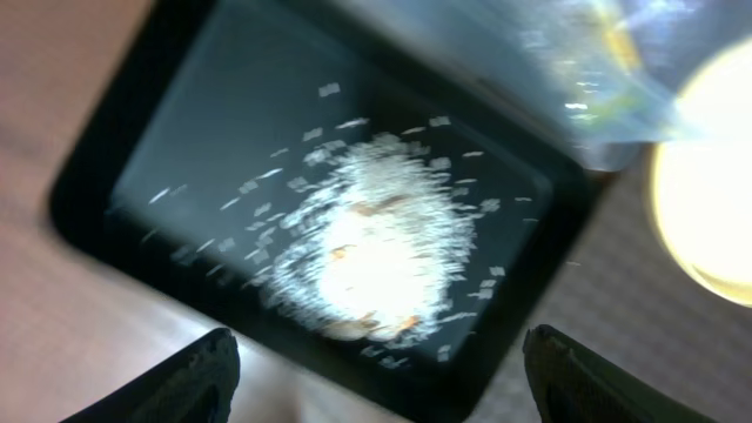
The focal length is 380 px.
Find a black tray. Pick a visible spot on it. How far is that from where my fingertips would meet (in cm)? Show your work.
Where the fingertips would meet: pixel (374, 347), depth ≈ 9.5 cm
Black tray: pixel (213, 101), depth ≈ 23.7 cm
Forward = object depth - fingertip depth = 23.7 - 9.5 = 14.2 cm
Right of the fingertips ≈ -10.3 cm
Down from the fingertips ≈ -10.3 cm
Total distance = √(forward² + right² + down²) = √(14.2² + (-10.3)² + (-10.3)²) = 20.3 cm
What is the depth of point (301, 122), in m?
0.243
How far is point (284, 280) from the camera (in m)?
0.252
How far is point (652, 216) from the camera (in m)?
0.273
